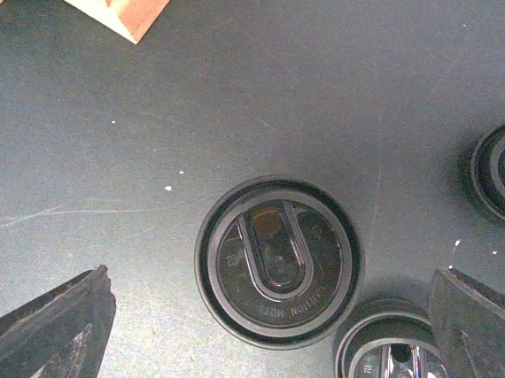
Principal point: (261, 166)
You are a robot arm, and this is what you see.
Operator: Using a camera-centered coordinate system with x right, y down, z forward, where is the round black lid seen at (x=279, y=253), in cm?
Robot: (0.9, 4.3, 17.3)
